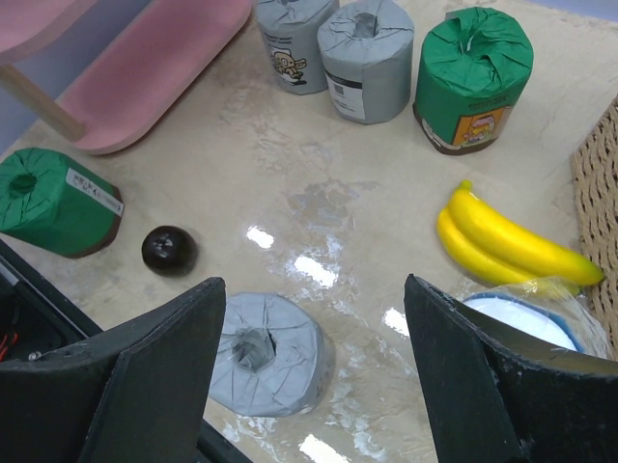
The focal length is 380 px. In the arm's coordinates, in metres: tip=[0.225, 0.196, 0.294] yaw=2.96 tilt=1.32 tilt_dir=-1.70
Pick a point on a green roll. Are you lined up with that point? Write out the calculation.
Green roll: at (59, 207)
Spot straight below the gripper: (365, 365)
Offset right in the image ≈ -0.331 m
Offset up in the image ≈ 0.163 m
Image right, in the arm's axes = (cos(yaw), sin(yaw)) = (cos(2.96), sin(2.96)) = (-0.984, 0.181)
Image up, in the arm's axes = (-sin(yaw), cos(yaw)) = (-0.181, -0.984)
Move = offset right × image right + offset up × image up = -0.331 × (-0.984, 0.181) + 0.163 × (-0.181, -0.984) = (0.296, -0.220) m
Target = tip + move = (0.225, 0.196) + (0.296, -0.220) = (0.521, -0.024) m
Distance to move = √(0.296² + (-0.220)²) = 0.369 m
Lined up (within 0.02 m)? 0.369 ≥ 0.02, so no
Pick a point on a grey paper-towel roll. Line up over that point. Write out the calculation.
Grey paper-towel roll: at (365, 39)
Spot straight below the gripper: (365, 365)
Offset right in the image ≈ 0.025 m
Offset up in the image ≈ 0.333 m
Image right, in the arm's axes = (cos(yaw), sin(yaw)) = (cos(2.96), sin(2.96)) = (-0.984, 0.181)
Image up, in the arm's axes = (-sin(yaw), cos(yaw)) = (-0.181, -0.984)
Move = offset right × image right + offset up × image up = 0.025 × (-0.984, 0.181) + 0.333 × (-0.181, -0.984) = (-0.085, -0.323) m
Target = tip + move = (0.225, 0.196) + (-0.085, -0.323) = (0.140, -0.127) m
Distance to move = √((-0.085)² + (-0.323)²) = 0.334 m
Lined up before the move (within 0.02 m)? 0.334 ≥ 0.02, so no
